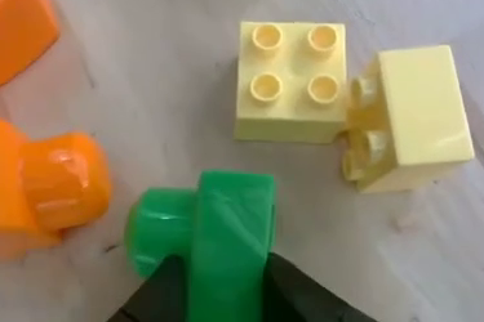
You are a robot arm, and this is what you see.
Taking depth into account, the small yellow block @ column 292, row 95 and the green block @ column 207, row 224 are 0.05 metres apart.
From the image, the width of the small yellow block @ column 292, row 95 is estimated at 0.03 metres.
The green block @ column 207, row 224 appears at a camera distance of 0.10 metres.
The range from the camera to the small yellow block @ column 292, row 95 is 0.12 metres.
